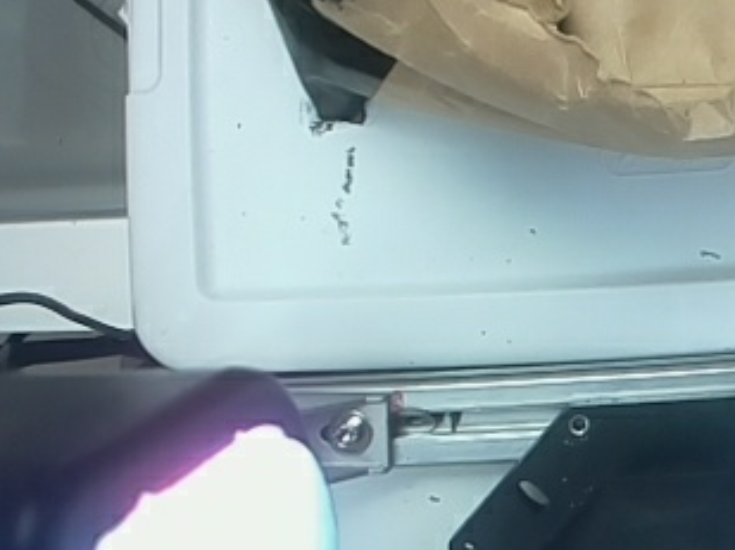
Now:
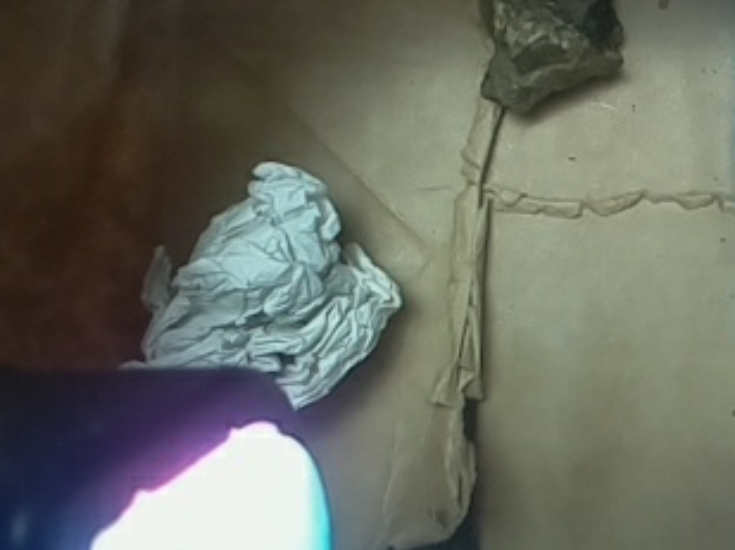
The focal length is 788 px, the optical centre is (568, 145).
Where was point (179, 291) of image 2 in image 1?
out of view
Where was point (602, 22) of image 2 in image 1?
out of view
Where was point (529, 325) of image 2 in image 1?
out of view
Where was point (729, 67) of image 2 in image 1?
out of view
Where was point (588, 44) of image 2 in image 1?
out of view
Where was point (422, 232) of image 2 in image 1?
out of view
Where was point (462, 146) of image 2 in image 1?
out of view
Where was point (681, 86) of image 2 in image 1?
out of view
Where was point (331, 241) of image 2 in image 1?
out of view
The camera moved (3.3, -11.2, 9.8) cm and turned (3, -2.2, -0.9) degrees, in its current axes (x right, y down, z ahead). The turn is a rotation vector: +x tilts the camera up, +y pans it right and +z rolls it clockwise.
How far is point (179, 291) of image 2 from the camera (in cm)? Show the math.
Match in image 1: out of view, so can't triangulate
Estimated depth ≈ 17.4 cm
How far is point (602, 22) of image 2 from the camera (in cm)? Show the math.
Match in image 1: out of view, so can't triangulate
Estimated depth ≈ 20.0 cm
